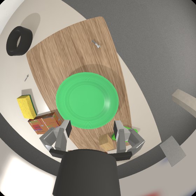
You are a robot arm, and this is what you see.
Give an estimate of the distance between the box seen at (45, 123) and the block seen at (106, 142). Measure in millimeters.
Around 250 millimeters, point to point.
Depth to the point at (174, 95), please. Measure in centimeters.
Somewhere near 90.9 centimeters.
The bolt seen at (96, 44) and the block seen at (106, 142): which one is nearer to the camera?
Should be the bolt.
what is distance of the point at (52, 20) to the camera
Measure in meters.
Looks like 0.156 meters.
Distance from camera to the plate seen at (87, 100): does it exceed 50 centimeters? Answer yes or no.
No.
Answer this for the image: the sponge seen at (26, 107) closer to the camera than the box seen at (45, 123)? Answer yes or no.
Yes.
